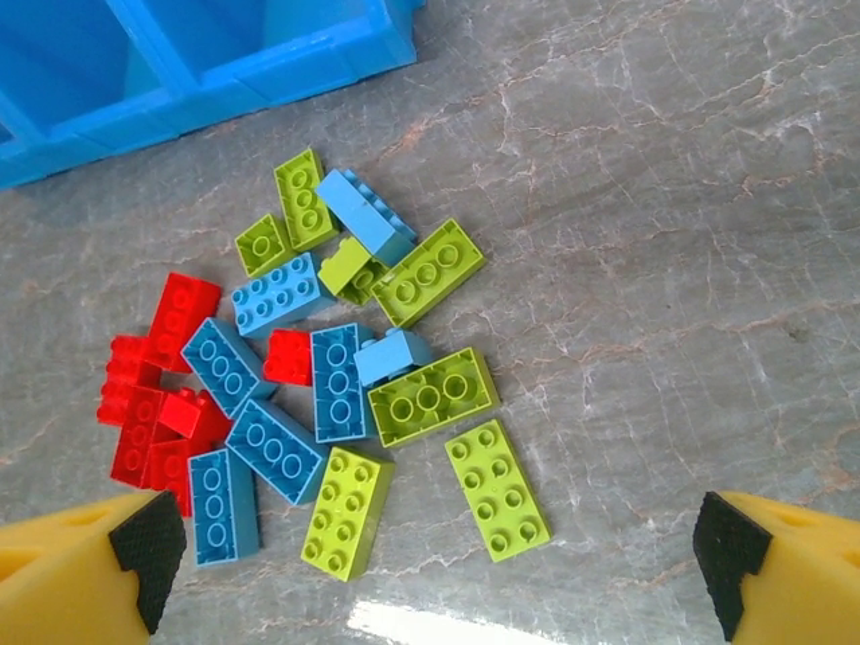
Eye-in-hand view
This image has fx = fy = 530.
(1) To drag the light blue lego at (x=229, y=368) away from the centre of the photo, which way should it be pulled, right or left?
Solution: left
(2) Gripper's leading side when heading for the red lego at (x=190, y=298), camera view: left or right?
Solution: left
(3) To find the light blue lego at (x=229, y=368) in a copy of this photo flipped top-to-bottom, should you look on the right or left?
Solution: left
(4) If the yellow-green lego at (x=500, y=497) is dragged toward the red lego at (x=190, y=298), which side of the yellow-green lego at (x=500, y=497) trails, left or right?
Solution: right
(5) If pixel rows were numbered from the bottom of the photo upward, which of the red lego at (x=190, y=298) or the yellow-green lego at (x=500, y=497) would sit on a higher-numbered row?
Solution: the red lego
